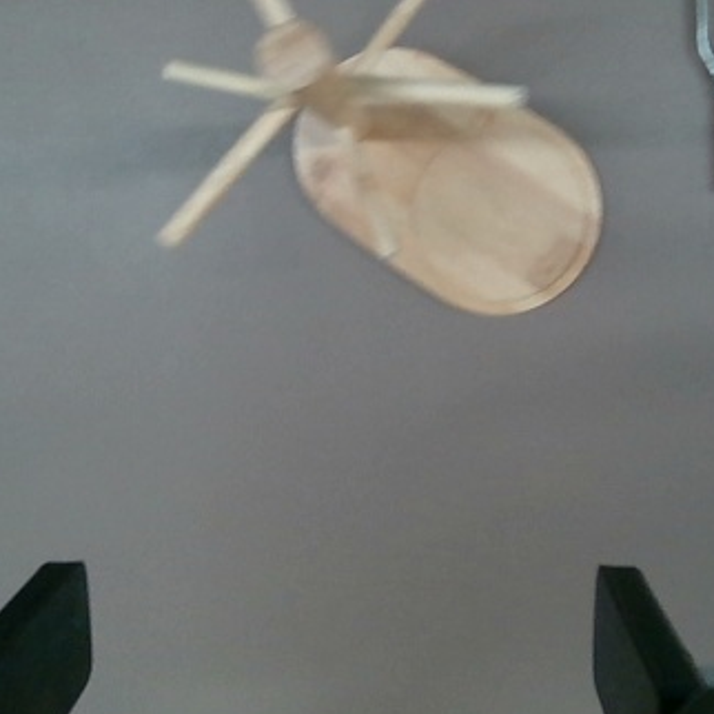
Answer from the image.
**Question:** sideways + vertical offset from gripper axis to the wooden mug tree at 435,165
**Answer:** Right by 1.5 in; up by 4.3 in.

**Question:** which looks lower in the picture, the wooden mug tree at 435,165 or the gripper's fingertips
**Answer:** The gripper's fingertips.

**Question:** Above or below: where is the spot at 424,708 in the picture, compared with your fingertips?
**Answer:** Below.

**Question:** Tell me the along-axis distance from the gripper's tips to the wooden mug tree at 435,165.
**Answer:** 16.9 in.

